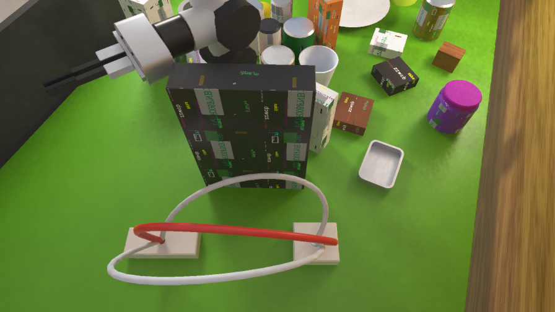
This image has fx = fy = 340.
Input: From the camera, how far is the spot at 182,82? Answer in a sentence.
Output: That's 46.3cm.
Input: distance camera the spot at 152,148
Answer in a sentence.
Output: The camera is 75.8cm from the spot at 152,148.
Input: Say the depth of the tray at 380,166. Tell me briefly.
Output: 72.7cm from the camera.
Input: Please determine how far apart the tray at 380,166 and the spot at 274,2 are. Tell me briefly.
Output: Roughly 45.1cm in a straight line.
Input: depth of the spot at 320,113
Tell me briefly.
Output: Somewhere near 63.5cm.
Input: the depth at the box at 394,75? Tell me briefly.
Output: Maybe 82.5cm.
Input: At what distance from the camera does the spot at 348,243 appear? Answer in a sentence.
Output: It's roughly 64.4cm from the lens.
Input: Let me know whether the spot at 44,249 is farther from the camera than 40cm. (yes/no)
Output: yes
